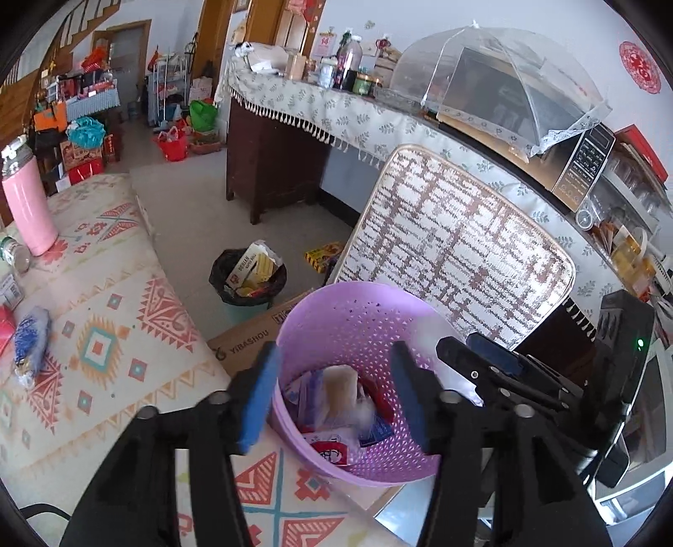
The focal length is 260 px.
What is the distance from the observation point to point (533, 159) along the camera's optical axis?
0.49m

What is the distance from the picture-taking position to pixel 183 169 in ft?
5.94

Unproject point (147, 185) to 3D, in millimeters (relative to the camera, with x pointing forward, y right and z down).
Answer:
(1561, -1501, -751)

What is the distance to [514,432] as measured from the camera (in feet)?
0.19

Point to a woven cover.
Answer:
[454,253]

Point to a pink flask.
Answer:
(30, 206)

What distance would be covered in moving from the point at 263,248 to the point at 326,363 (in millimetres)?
608

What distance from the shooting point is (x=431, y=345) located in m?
0.29

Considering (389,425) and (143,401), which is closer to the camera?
(143,401)

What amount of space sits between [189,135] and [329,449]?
9.175ft

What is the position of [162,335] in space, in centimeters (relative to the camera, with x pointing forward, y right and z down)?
(19.9, -16.2, 5.2)

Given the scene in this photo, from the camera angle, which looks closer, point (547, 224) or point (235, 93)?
point (547, 224)

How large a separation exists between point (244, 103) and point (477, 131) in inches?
43.46

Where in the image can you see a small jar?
[15, 253]

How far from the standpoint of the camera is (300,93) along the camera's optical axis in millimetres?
818

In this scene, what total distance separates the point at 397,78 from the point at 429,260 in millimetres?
740

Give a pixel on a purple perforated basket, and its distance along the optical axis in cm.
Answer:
[337,324], 31.1 cm

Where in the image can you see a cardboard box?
[253, 337]

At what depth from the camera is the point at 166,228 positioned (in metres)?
1.31

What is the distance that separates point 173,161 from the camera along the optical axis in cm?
187.4

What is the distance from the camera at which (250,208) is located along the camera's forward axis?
145.2cm

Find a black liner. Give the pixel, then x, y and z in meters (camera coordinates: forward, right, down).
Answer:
[224, 271], at (0.925, -0.423, -0.033)

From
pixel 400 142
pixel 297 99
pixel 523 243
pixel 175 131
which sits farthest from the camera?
pixel 175 131
